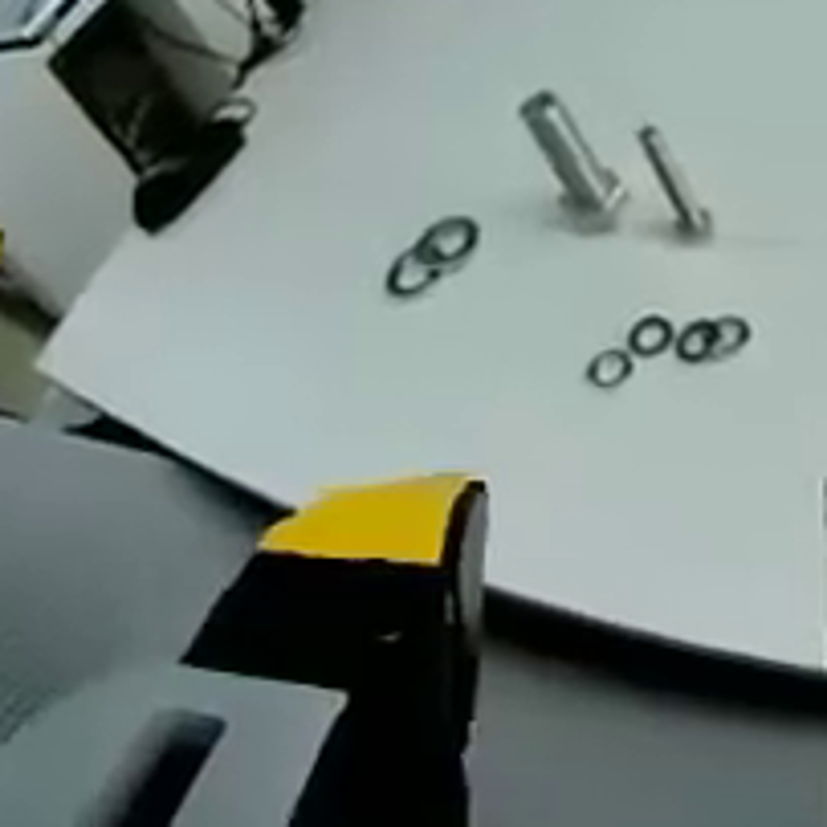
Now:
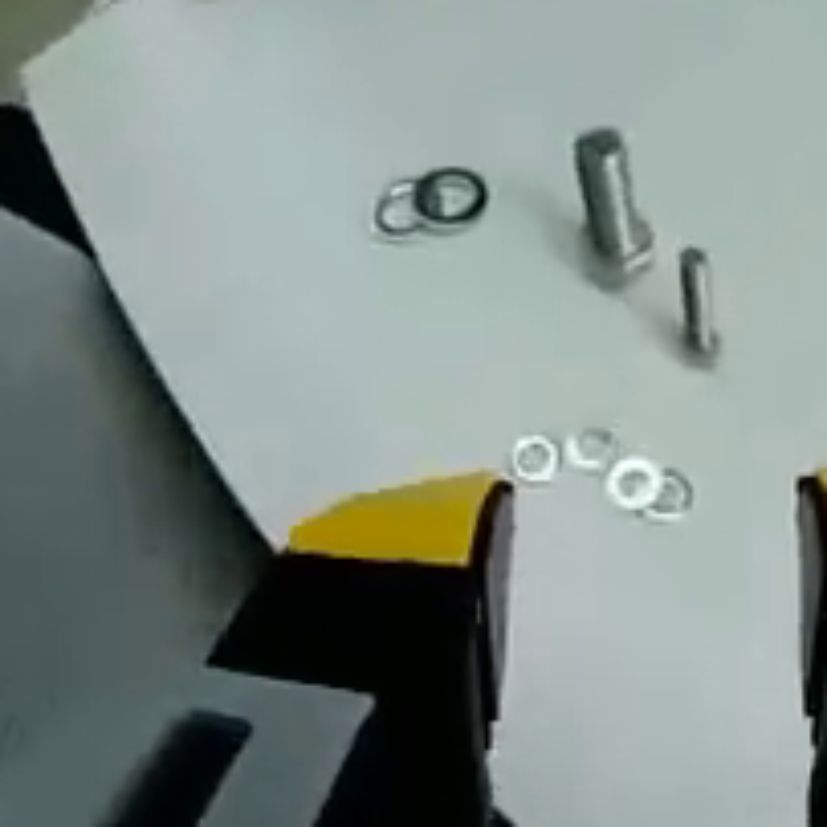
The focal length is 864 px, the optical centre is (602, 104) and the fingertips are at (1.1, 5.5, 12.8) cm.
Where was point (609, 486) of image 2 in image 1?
[674, 354]
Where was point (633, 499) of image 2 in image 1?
[697, 354]
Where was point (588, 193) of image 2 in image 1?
[550, 155]
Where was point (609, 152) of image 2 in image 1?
[548, 106]
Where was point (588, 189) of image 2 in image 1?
[549, 150]
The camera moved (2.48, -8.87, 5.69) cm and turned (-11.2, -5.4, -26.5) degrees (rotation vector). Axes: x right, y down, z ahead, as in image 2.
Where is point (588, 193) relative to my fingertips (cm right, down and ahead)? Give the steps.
In image 1: (550, 155)
Lens distortion: small
With the camera's turn undone = (550, 155) rotated by (11.2, 5.4, 26.5) degrees = (650, -19)
Shift in y = -19 − 193 = -212 px
Pixels from centre = -19 − 104 = -123 px
Depth = (focal length × move down − pixels from centre × move ahead) ÷ shift = (864 × (-8.87) − (-123) × 5.69) ÷ (-212) = (-7663.68 − (-699.87)) ÷ (-212) = -6963.81 ÷ (-212) = 32.8 cm
Right of the camera = (x − centre x) × depth ÷ focal length = (588 − 602) × 32.8 ÷ 864 = -0.5 cm
Down from the camera = (y − centre y) × depth ÷ focal length = (193 − 104) × 32.8 ÷ 864 = 3.4 cm
Offset = (right, down, depth) − fingertips = (-0.5, 3.4, 32.8) − (1.1, 5.5, 12.8) = (-1.6, -2.1, 20.0) cm
Between the fingers? no
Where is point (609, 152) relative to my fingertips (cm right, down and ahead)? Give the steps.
In image 1: (548, 106)
Lens distortion: small
With the camera's turn undone = (548, 106) rotated by (11.2, 5.4, 26.5) degrees = (671, -65)
Shift in y = -65 − 152 = -217 px
Pixels from centre = -65 − 104 = -169 px
Depth = (focal length × move down − pixels from centre × move ahead) ÷ shift = (864 × (-8.87) − (-169) × 5.69) ÷ (-217) = (-7663.68 − (-961.61)) ÷ (-217) = -6702.07 ÷ (-217) = 30.9 cm
Right of the camera = (x − centre x) × depth ÷ focal length = (609 − 602) × 30.9 ÷ 864 = 0.3 cm
Down from the camera = (y − centre y) × depth ÷ focal length = (152 − 104) × 30.9 ÷ 864 = 1.7 cm
Offset = (right, down, depth) − fingertips = (0.3, 1.7, 30.9) − (1.1, 5.5, 12.8) = (-0.8, -3.8, 18.1) cm
Between the fingers? no
